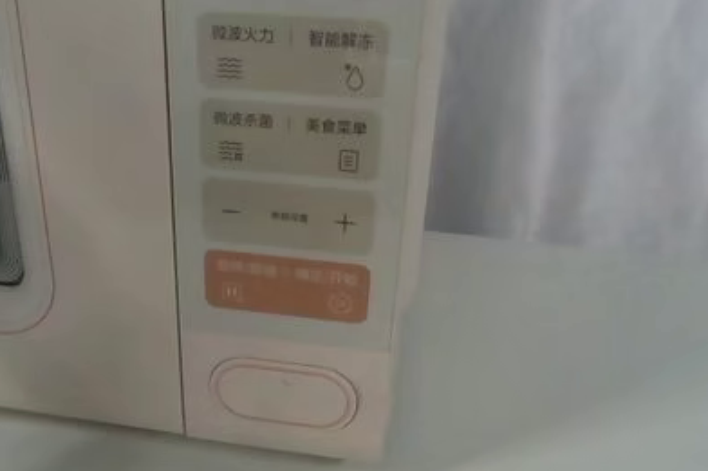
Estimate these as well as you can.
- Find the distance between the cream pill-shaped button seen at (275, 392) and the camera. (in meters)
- Close to 0.273 m.
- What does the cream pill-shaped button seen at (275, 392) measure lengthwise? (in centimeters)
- Estimated 5.6 cm.
